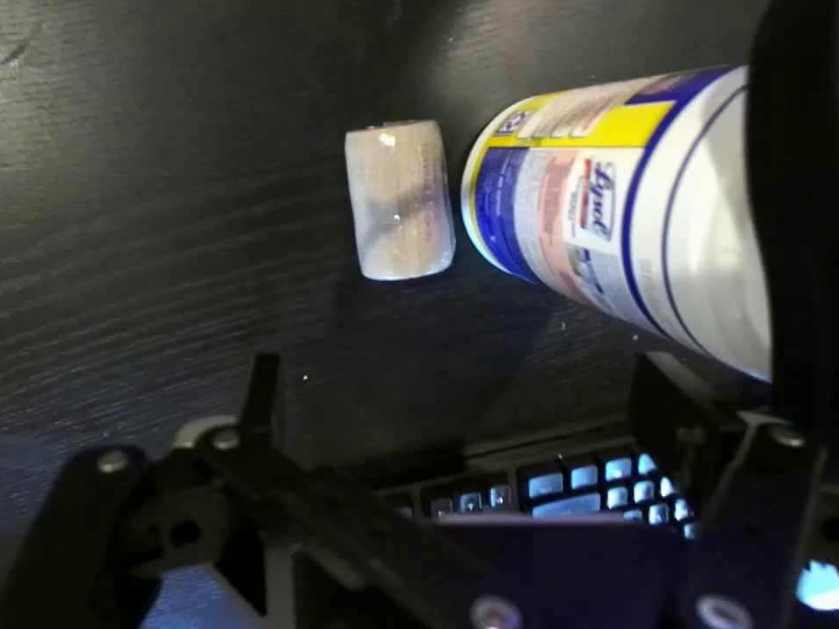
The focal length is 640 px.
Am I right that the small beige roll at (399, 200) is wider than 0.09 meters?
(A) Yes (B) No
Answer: B
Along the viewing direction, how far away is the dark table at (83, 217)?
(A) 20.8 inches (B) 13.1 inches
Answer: B
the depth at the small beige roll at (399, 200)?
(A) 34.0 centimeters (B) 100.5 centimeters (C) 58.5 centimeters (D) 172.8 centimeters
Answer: A
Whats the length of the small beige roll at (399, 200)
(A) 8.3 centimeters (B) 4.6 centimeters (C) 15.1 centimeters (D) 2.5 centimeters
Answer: A
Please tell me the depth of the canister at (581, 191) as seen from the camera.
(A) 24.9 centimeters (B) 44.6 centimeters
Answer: A
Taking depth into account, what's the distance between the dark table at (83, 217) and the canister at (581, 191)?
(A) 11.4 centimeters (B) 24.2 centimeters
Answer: B
